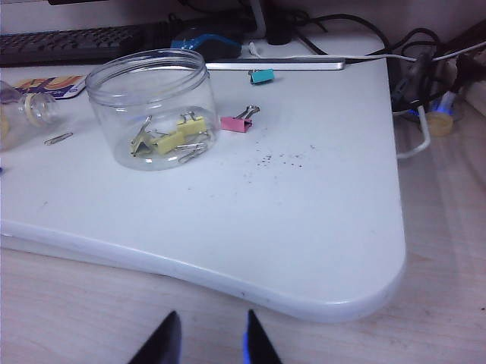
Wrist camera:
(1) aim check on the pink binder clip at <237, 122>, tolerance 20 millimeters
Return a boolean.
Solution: false
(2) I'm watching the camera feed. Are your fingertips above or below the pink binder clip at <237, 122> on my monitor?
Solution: below
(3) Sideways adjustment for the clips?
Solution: 54 millimeters left
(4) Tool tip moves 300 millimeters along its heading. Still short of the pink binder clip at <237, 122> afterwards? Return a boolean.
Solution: false
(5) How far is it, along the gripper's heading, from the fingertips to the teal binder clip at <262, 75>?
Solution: about 342 millimeters
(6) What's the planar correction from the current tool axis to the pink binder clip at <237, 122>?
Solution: 5 millimeters left and 39 millimeters down
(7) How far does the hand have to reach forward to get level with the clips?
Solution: about 191 millimeters
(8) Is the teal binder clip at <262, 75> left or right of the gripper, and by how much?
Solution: 19 millimeters right
